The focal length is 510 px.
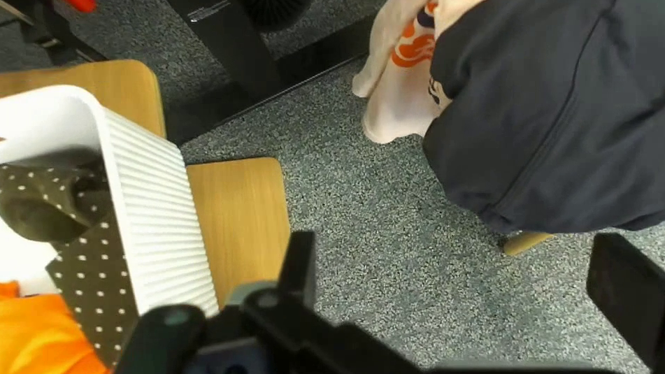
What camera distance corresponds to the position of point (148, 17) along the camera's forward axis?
3.959ft

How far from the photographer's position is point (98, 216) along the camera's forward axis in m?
0.393

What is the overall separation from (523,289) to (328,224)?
1.441ft

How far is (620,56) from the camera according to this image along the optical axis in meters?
0.265

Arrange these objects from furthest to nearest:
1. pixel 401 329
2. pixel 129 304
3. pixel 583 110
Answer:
1. pixel 401 329
2. pixel 129 304
3. pixel 583 110

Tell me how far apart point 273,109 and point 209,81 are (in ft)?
0.527

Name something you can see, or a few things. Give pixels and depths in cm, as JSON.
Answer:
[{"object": "black cloth", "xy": [580, 112], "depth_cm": 26.5}, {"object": "dotted cloth", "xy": [101, 281], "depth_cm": 38.9}]

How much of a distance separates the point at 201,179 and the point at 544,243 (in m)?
0.757

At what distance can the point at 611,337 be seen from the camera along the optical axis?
3.454ft

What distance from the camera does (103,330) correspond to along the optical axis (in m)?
0.397

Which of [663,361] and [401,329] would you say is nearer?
[663,361]

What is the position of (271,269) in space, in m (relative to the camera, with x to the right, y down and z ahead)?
(-0.129, 0.177, 1.112)

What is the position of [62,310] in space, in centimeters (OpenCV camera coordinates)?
(-21.7, 10.0, 42.7)

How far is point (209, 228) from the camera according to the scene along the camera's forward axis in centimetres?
112.9

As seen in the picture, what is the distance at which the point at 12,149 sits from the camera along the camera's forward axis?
395mm

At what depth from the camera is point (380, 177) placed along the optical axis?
1126mm

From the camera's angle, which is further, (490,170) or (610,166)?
(490,170)

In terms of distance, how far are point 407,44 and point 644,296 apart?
0.958ft
